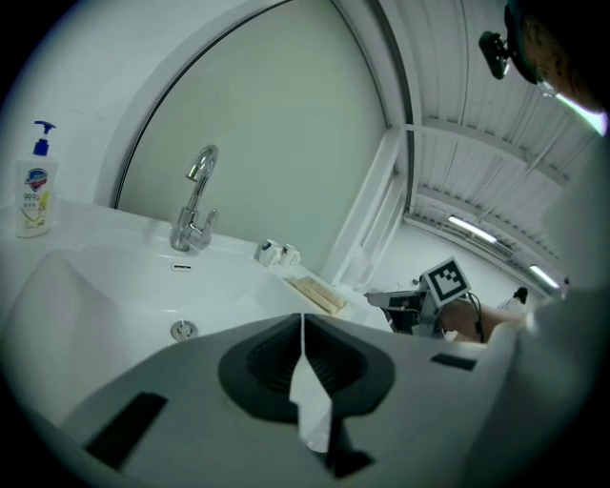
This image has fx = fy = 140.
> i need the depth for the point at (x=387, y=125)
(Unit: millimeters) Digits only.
1292
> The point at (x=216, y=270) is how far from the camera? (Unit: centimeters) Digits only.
36.4
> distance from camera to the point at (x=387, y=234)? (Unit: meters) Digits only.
2.834
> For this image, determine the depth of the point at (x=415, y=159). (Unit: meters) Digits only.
1.699
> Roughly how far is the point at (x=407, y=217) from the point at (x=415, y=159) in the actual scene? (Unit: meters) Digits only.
2.146
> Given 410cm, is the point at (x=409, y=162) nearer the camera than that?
yes
